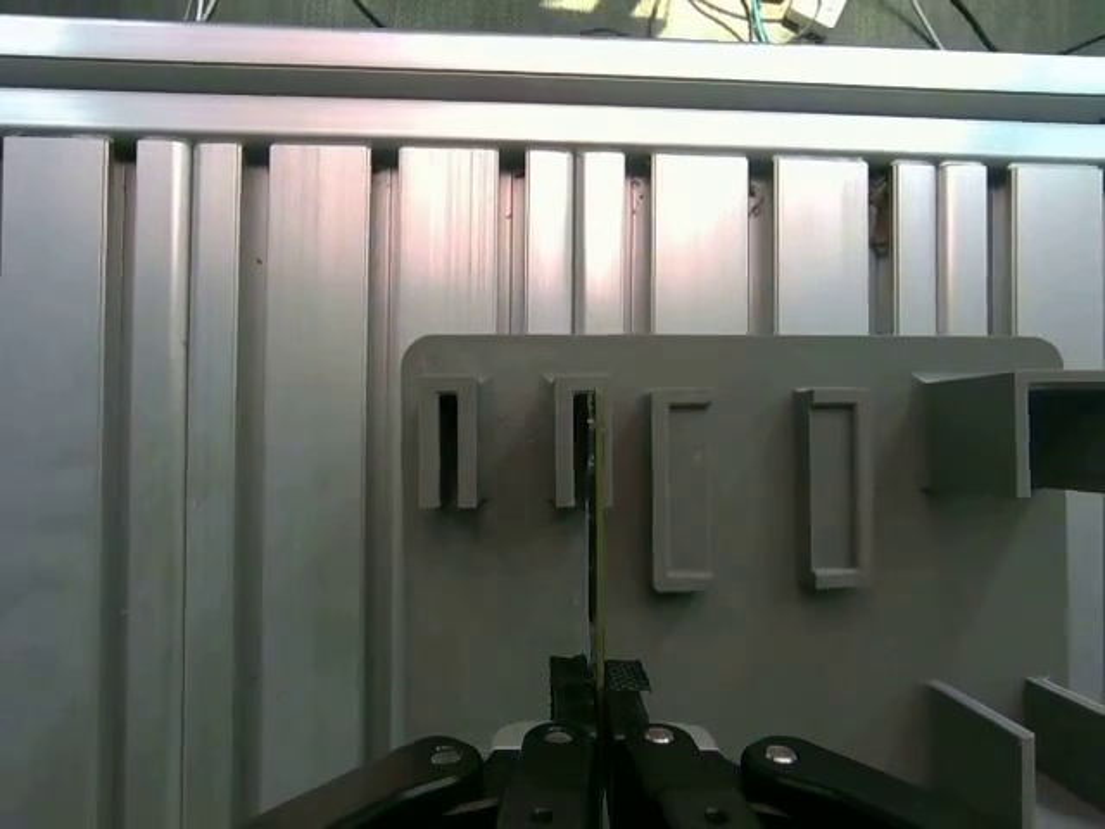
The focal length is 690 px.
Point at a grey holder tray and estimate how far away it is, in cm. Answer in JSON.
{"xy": [838, 565], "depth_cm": 19.9}
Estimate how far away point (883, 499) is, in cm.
21.0
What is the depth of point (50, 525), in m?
0.204
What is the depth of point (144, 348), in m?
0.207
